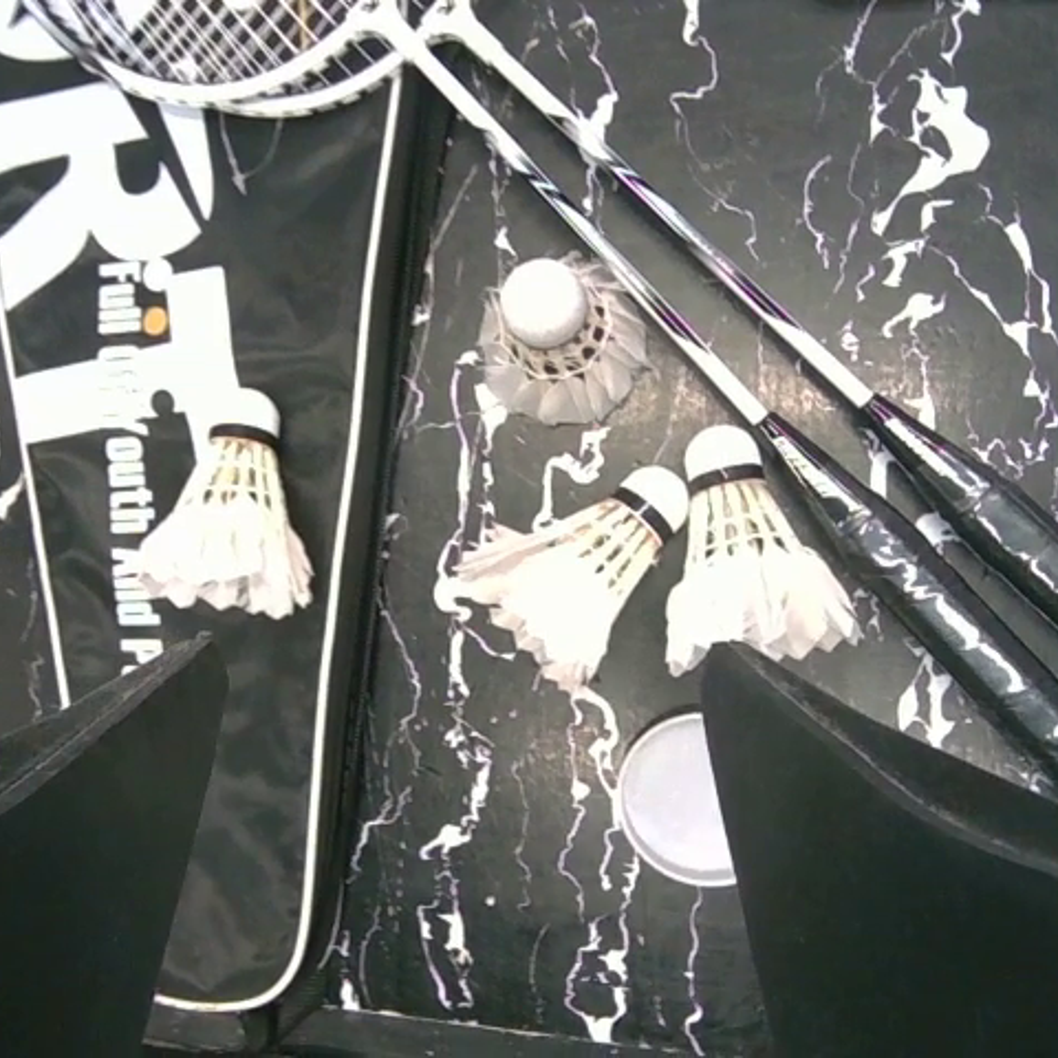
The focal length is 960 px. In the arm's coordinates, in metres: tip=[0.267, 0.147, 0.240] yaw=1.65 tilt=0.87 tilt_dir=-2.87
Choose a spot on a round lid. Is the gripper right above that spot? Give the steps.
Round lid: at (666, 781)
Spot straight below the gripper: (589, 591)
Error right in the image ≈ 0.024 m
Error up in the image ≈ -0.076 m
Image right, in the arm's axes = (cos(yaw), sin(yaw)) = (cos(1.65), sin(1.65)) = (-0.079, 0.997)
Image up, in the arm's axes = (-sin(yaw), cos(yaw)) = (-0.997, -0.079)
Move = error right × image right + error up × image up = 0.024 × (-0.079, 0.997) + (-0.076) × (-0.997, -0.079) = (0.074, 0.030) m
New position = tip + move = (0.267, 0.147) + (0.074, 0.030) = (0.341, 0.177) m
Length of the move = √(0.074² + 0.030²) = 0.080 m
Lined up (within 0.02 m)? 0.080 ≥ 0.02, so no
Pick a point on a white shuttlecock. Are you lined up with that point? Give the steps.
White shuttlecock: at (759, 596)
Spot straight below the gripper: (589, 591)
Error right in the image ≈ 0.055 m
Error up in the image ≈ 0.000 m
Image right, in the arm's axes = (cos(yaw), sin(yaw)) = (cos(1.65), sin(1.65)) = (-0.079, 0.997)
Image up, in the arm's axes = (-sin(yaw), cos(yaw)) = (-0.997, -0.079)
Move = error right × image right + error up × image up = 0.055 × (-0.079, 0.997) + 0.000 × (-0.997, -0.079) = (-0.004, 0.055) m
New position = tip + move = (0.267, 0.147) + (-0.004, 0.055) = (0.263, 0.202) m
Length of the move = √((-0.004)² + 0.055²) = 0.055 m
Lined up (within 0.02 m)? 0.055 ≥ 0.02, so no
